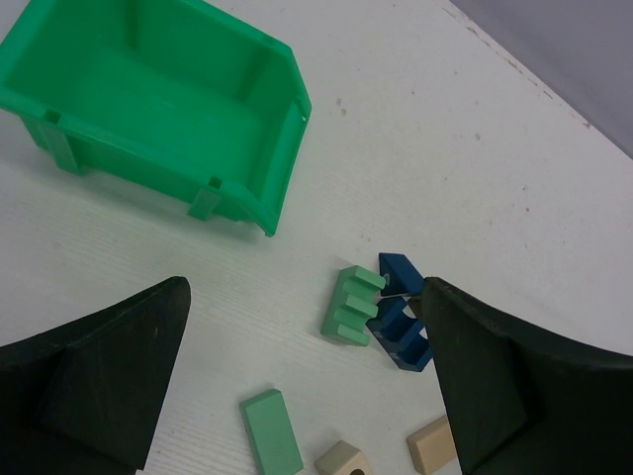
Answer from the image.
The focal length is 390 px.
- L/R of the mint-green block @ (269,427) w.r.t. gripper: left
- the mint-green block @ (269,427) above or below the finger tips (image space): below
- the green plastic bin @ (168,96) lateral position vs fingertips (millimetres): left: 114
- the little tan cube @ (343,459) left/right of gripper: right
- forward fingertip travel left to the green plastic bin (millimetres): 211
